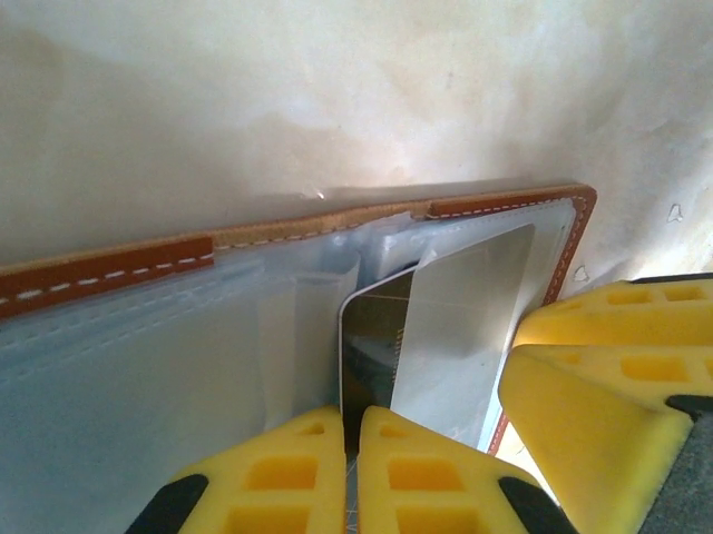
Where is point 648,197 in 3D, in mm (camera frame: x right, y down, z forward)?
(97, -24, 140)

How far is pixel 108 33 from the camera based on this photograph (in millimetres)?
48

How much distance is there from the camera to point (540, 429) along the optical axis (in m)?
0.09

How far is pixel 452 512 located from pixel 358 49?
0.07 meters

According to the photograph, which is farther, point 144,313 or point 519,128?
point 519,128

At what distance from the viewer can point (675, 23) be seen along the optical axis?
4.05 inches

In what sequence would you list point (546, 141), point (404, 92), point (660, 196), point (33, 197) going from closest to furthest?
point (33, 197), point (404, 92), point (546, 141), point (660, 196)

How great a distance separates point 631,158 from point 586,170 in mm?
21

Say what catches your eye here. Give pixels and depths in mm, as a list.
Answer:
- pale credit card [468, 300]: 98 mm
- dark card [372, 334]: 83 mm

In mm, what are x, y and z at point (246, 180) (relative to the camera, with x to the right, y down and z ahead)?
(-15, -13, 65)

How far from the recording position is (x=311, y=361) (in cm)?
8.2

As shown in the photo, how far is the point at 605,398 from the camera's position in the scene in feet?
0.25

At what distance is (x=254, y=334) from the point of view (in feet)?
0.24

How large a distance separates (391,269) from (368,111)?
2.7 cm

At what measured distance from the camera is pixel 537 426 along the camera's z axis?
93 millimetres

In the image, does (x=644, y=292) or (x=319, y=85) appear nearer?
(x=319, y=85)

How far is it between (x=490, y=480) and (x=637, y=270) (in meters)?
0.14

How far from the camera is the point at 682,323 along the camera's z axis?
101 millimetres
